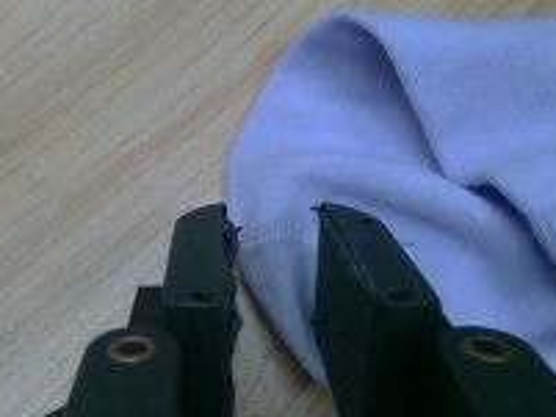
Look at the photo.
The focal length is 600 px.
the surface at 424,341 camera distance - 0.074 meters
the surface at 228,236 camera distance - 0.091 meters
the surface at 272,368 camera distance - 0.108 meters
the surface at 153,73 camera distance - 0.134 meters
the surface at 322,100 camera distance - 0.132 meters
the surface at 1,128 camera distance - 0.124 meters
